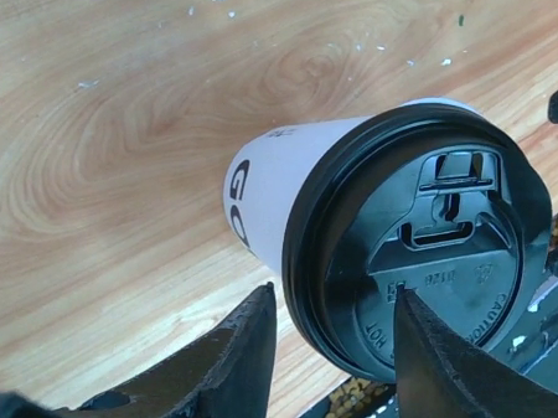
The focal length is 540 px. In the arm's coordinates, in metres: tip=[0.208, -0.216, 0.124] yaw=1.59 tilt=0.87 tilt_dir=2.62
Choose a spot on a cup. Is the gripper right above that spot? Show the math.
Cup: pixel (382, 204)
Spot straight below the gripper: (334, 297)
Gap right in the image ~ 0.008 m
Gap up in the image ~ 0.027 m
Image right, in the arm's axes = (cos(yaw), sin(yaw)) = (cos(1.59), sin(1.59)) = (-0.019, 1.000)
Image up, in the arm's axes = (-sin(yaw), cos(yaw)) = (-1.000, -0.019)
Move = gap right * image right + gap up * image up = 0.008 * (-0.019, 1.000) + 0.027 * (-1.000, -0.019) = (-0.027, 0.007) m
Goal = tip + move = (0.208, -0.216) + (-0.027, 0.007) = (0.181, -0.209) m
Distance to move = sqrt((-0.027)**2 + 0.007**2) = 0.028 m
Lined up (within 0.02 m)? 0.028 >= 0.02, so no
